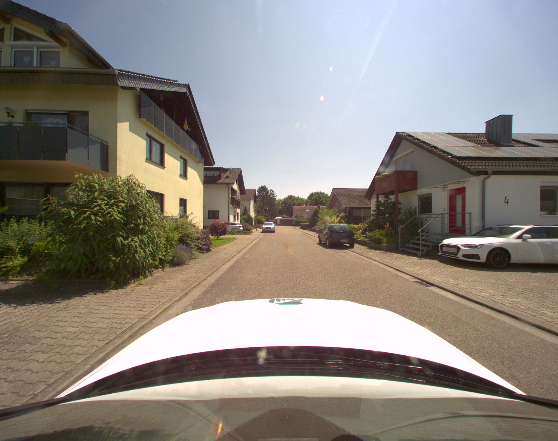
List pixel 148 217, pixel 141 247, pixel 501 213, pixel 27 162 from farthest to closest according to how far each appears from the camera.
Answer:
pixel 501 213 → pixel 27 162 → pixel 148 217 → pixel 141 247

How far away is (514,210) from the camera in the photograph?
353 inches

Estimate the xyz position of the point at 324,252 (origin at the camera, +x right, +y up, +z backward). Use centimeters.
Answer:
(202, -157, -1003)

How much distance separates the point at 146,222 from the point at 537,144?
18.7 meters

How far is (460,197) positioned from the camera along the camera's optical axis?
9829 millimetres

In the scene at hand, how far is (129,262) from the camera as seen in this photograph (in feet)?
16.0

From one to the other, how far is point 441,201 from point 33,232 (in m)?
15.7

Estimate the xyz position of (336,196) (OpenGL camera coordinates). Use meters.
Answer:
(7.98, 3.36, -30.87)

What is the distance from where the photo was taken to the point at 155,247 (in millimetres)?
5858

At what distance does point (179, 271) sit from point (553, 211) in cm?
1493

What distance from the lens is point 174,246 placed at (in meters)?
7.51

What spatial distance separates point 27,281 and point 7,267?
126 centimetres

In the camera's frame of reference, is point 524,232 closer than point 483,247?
No

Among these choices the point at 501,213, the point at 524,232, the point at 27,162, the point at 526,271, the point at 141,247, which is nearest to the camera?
the point at 141,247

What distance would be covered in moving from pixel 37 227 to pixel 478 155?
1628cm

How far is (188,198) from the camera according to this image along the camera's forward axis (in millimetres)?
15025

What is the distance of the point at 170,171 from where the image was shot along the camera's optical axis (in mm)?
12507

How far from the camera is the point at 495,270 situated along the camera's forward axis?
20.5 feet

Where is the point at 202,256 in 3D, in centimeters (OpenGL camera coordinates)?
(-328, -151, -855)

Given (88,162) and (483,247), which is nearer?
(483,247)

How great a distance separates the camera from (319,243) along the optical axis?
14398mm

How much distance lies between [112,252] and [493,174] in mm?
13763

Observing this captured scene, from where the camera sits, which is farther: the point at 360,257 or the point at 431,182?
the point at 431,182
